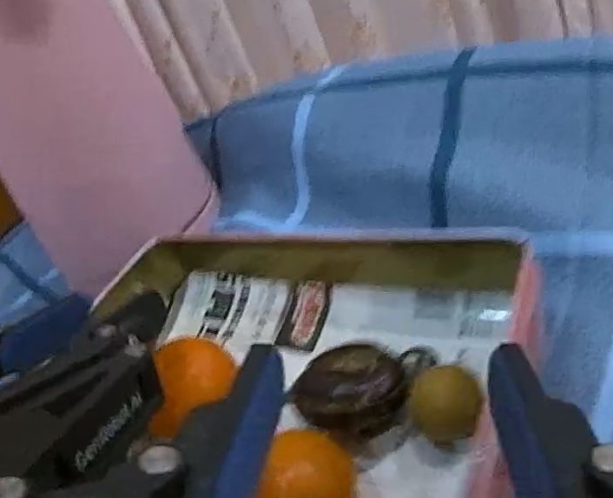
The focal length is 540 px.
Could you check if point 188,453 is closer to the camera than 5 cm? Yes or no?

no

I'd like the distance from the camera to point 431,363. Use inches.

8.0 in or so.

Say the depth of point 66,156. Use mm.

Estimated at 306 mm.

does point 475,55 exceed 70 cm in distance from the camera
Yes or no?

no

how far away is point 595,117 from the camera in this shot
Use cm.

23.0 cm, roughly.

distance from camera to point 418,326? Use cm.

About 21.9 cm.

